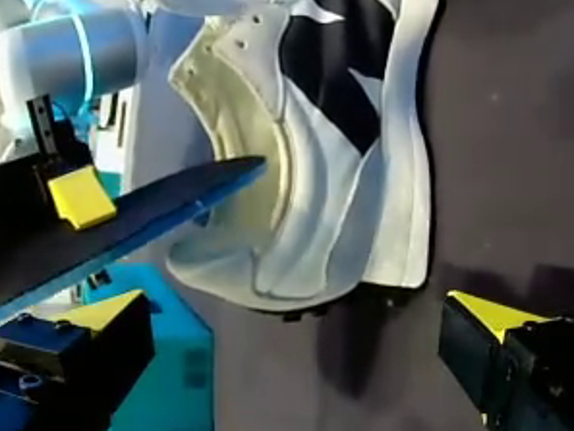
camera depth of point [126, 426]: 0.41 m.
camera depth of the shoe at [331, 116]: 0.18 m.
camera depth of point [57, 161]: 0.23 m.
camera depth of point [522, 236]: 0.16 m.
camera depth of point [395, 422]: 0.22 m.
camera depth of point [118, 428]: 0.41 m.
